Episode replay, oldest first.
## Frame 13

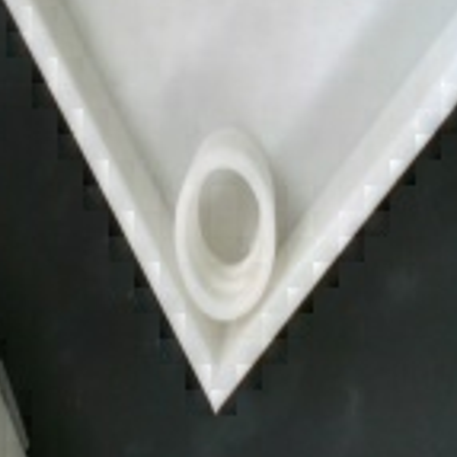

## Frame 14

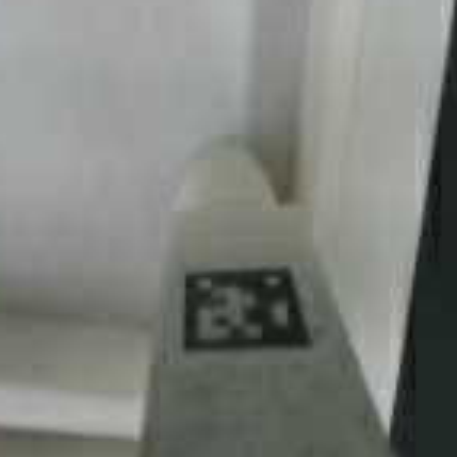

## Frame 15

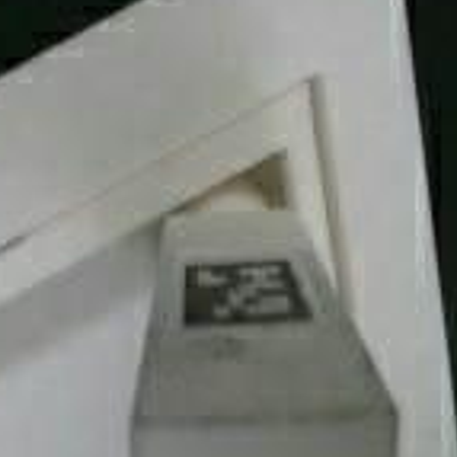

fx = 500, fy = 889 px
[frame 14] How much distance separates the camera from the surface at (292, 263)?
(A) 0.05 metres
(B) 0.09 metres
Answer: B
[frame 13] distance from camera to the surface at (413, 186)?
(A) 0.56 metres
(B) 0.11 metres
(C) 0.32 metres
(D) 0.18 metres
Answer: D
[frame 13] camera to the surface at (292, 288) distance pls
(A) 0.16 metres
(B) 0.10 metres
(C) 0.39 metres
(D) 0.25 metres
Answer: A
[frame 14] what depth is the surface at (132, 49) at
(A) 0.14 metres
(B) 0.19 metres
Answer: A
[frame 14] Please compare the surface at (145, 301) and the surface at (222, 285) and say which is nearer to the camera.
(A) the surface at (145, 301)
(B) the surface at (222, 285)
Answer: B
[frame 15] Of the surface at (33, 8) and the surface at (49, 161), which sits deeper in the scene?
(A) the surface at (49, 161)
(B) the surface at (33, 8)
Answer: B
